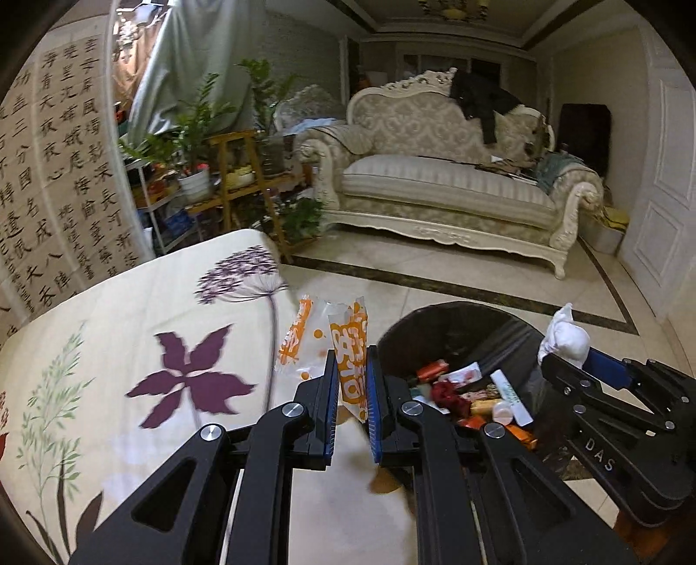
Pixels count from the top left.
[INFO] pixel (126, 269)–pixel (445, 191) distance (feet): 5.1
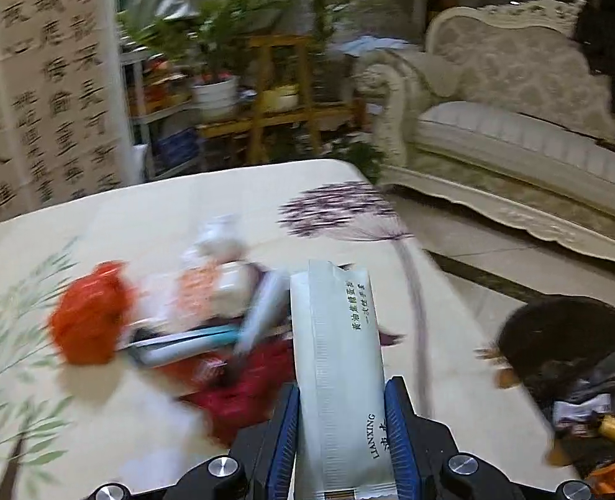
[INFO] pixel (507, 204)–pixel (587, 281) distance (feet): 1.5
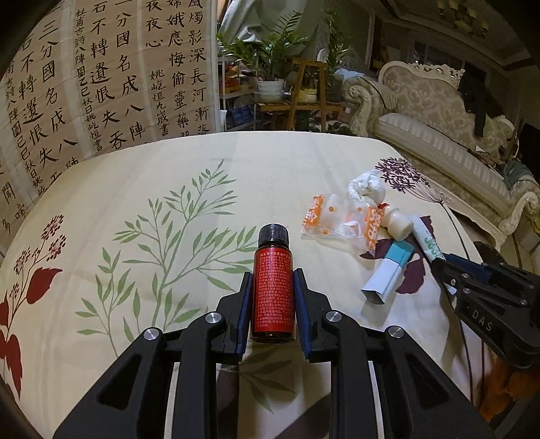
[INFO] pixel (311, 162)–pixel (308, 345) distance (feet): 0.8
